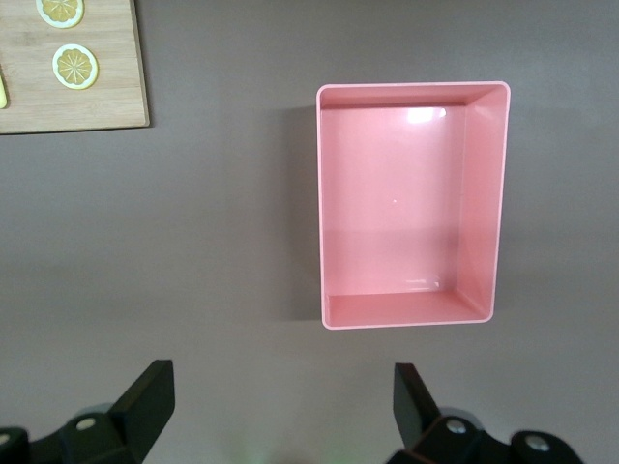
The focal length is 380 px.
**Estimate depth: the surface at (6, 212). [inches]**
Around 22.3in.

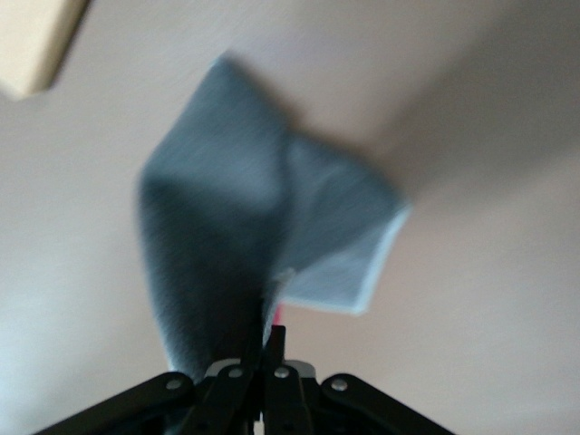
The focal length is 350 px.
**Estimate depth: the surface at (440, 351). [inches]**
Around 11.5in.

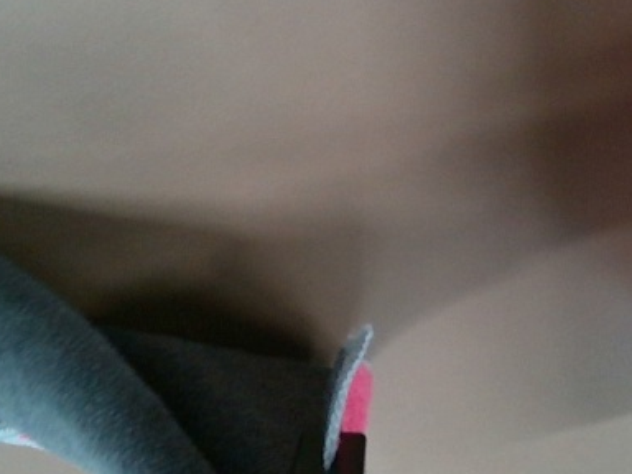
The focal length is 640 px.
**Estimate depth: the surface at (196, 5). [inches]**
Around 7.9in.

